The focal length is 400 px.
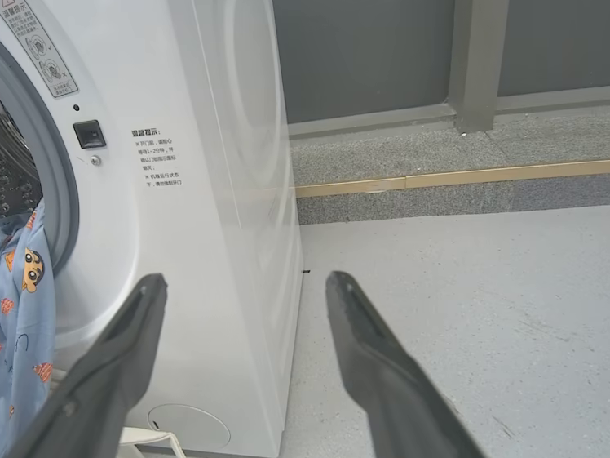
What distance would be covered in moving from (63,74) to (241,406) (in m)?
0.391

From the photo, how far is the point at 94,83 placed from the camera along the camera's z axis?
0.889ft

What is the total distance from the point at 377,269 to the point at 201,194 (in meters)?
0.637

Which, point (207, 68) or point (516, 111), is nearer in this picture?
point (207, 68)

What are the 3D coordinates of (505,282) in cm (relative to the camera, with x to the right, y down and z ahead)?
(37.8, 10.2, 82.9)

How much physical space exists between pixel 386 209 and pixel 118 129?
0.828m

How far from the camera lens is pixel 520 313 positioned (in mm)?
758

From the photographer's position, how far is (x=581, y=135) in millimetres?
1061

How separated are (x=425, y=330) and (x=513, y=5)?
847 millimetres

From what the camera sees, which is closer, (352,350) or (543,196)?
(352,350)

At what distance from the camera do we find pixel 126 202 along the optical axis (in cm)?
33.8

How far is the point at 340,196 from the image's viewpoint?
40.59 inches

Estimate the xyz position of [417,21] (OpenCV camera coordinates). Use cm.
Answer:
(28.8, -54.1, 109.1)

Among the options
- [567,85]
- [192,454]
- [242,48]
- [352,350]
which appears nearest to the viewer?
[352,350]

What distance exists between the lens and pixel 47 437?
0.057 metres

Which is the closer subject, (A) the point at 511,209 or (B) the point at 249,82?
(B) the point at 249,82

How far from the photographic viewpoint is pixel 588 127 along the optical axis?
1.079 meters

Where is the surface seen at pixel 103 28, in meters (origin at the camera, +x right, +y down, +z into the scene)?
(-0.135, -0.135, 0.252)

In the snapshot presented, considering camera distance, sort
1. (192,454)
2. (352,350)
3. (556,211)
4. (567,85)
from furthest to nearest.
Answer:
(567,85) → (556,211) → (192,454) → (352,350)

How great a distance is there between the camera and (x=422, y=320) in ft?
2.510

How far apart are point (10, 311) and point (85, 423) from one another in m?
0.413

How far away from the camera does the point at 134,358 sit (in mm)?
79

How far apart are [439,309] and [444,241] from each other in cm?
21.6
